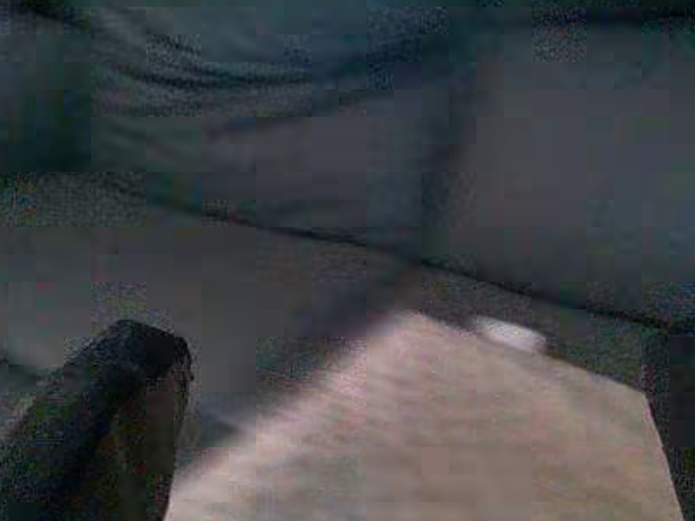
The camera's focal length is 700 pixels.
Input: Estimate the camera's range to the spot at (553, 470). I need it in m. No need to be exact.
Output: 0.33 m
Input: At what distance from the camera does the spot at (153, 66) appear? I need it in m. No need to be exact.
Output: 0.80 m
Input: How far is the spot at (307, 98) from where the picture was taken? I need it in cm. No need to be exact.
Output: 71 cm
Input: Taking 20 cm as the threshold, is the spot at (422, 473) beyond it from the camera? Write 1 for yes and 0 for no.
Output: 1
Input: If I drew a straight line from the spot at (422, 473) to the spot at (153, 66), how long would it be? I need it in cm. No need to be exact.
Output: 63 cm
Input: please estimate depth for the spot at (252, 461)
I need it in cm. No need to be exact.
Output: 34 cm
